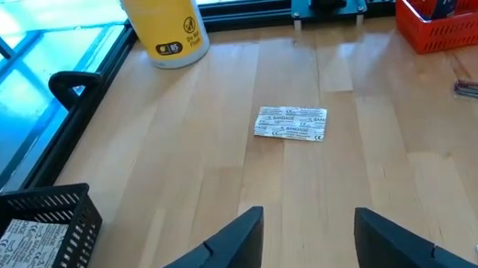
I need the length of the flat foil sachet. Maybe 9.3 centimeters.
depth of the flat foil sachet That's 38.3 centimeters.
